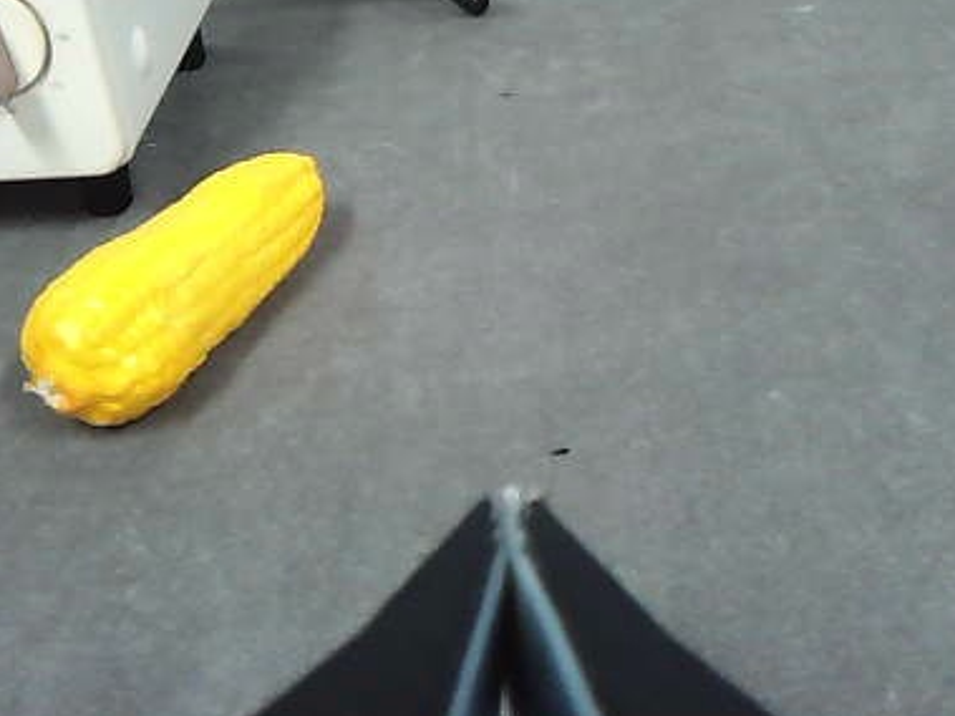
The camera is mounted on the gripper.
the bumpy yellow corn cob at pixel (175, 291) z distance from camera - 33 cm
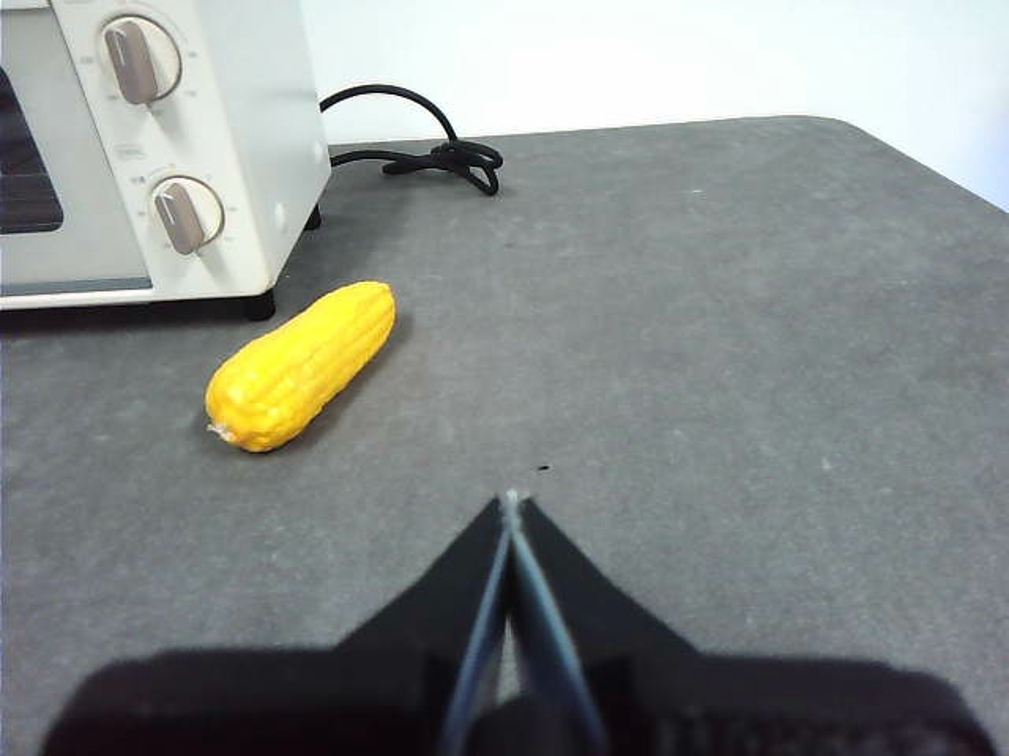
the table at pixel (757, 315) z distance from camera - 42 cm
